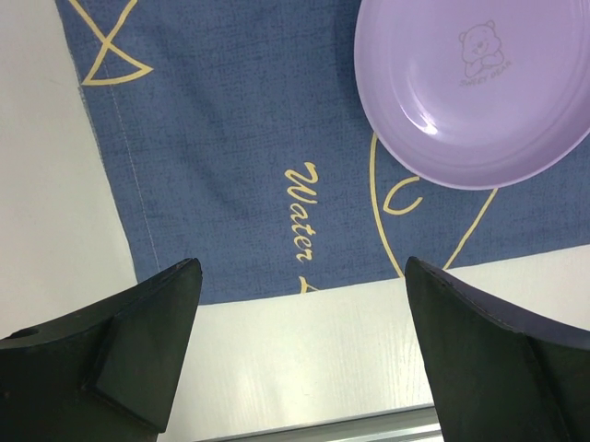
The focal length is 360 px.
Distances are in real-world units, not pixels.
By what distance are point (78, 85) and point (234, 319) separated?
0.224 m

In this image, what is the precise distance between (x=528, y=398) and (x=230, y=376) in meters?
0.328

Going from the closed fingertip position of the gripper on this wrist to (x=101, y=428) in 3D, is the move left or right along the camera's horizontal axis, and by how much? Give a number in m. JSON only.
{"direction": "left", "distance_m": 0.045}

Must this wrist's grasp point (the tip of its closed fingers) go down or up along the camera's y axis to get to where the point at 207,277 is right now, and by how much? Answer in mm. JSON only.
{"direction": "down", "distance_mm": 29}

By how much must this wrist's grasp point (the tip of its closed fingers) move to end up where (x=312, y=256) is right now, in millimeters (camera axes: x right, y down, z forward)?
(10, 11, 164)

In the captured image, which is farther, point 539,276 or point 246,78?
point 539,276

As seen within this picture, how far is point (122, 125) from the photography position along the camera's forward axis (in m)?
0.265

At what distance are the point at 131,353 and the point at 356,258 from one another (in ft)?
0.799

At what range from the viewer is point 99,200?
283mm

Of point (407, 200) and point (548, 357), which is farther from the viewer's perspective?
point (407, 200)

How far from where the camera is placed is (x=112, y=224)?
29.1 centimetres

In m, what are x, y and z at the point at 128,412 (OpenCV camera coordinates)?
(-0.043, 0.048, 0.089)

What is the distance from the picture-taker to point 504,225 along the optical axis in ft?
1.036

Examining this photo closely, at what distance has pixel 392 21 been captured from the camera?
0.822 ft

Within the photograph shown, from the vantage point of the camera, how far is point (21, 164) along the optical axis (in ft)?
0.885

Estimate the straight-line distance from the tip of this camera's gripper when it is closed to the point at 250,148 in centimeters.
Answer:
15.3

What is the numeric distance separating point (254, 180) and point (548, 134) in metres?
0.234

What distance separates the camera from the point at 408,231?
312mm

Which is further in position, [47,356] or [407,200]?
[407,200]

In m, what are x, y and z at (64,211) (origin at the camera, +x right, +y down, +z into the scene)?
(-0.188, -0.008, 0.284)

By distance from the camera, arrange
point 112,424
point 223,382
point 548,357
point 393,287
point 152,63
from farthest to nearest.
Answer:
point 223,382 → point 393,287 → point 152,63 → point 112,424 → point 548,357

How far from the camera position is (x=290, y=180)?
0.288m

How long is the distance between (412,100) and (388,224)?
101 mm

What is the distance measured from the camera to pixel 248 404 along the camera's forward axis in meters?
0.366

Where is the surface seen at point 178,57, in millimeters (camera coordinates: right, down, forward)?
(-86, -116, 252)

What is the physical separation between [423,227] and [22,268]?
0.341 meters

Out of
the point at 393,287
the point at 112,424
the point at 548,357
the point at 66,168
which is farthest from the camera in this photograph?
the point at 393,287
